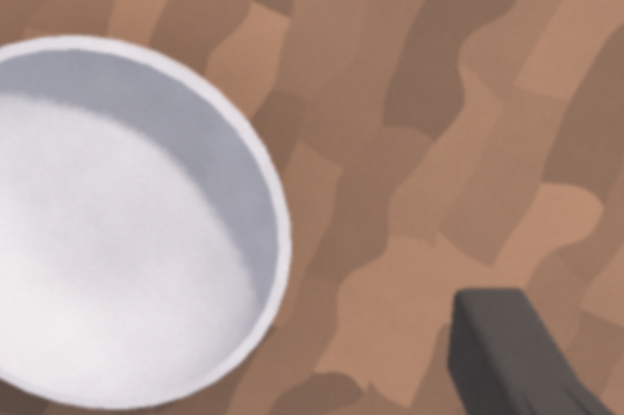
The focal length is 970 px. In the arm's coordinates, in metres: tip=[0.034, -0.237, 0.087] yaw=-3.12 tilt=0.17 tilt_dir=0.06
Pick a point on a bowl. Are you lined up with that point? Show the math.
Bowl: at (91, 222)
Spot straight below the gripper: (246, 37)
Offset right in the picture ≈ -0.044 m
Offset up in the picture ≈ -0.057 m
Picture right, in the arm's axes = (cos(yaw), sin(yaw)) = (cos(-3.12), sin(-3.12)) = (-1.000, -0.022)
Picture up, in the arm's axes = (-sin(yaw), cos(yaw)) = (0.022, -1.000)
Move = offset right × picture right + offset up × picture up = -0.044 × (-1.000, -0.022) + (-0.057) × (0.022, -1.000) = (0.043, 0.058) m
Target = tip + move = (0.034, -0.237) + (0.043, 0.058) = (0.077, -0.179) m
Distance to move = √(0.043² + 0.058²) = 0.072 m
Lined up (within 0.02 m)? 0.072 ≥ 0.02, so no
